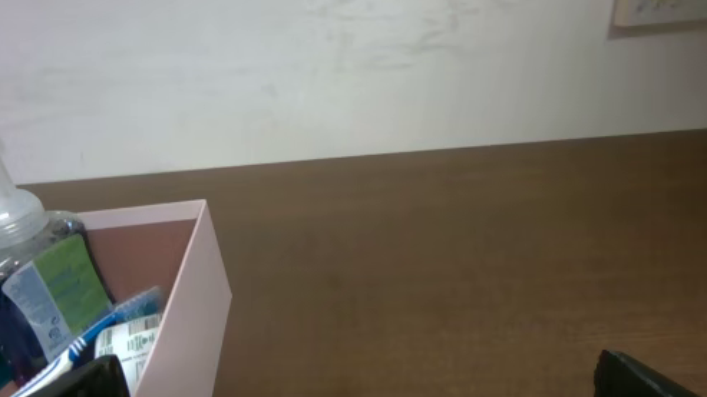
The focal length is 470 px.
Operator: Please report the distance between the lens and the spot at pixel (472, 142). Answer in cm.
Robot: 64 cm
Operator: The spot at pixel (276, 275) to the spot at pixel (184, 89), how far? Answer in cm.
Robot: 31 cm
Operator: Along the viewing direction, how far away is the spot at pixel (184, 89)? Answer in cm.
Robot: 59 cm
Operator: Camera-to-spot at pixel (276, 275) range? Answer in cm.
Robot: 41 cm
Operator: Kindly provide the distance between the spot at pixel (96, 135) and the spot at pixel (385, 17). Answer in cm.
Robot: 40 cm
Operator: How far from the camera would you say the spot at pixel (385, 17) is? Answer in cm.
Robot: 56 cm
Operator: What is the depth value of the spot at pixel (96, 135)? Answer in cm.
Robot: 61 cm
